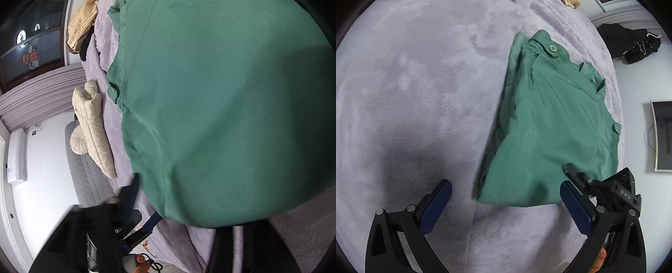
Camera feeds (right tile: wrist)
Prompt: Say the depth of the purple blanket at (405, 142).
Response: 0.112m

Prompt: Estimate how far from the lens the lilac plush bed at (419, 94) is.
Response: 0.119m

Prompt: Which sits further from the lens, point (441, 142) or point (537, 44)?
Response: Point (537, 44)

